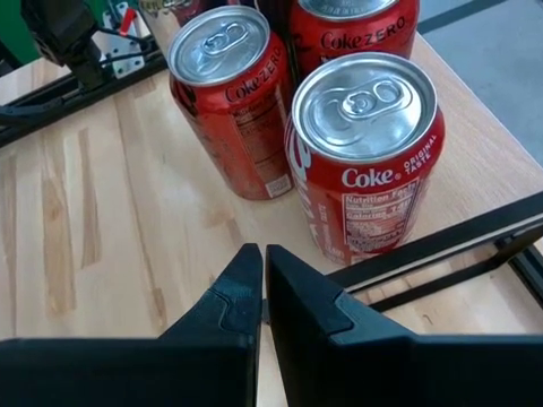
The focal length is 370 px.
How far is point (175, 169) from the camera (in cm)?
50.0
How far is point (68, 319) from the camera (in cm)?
44.3
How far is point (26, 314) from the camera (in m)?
0.462
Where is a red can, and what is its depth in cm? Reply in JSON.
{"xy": [338, 27], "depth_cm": 17.4}
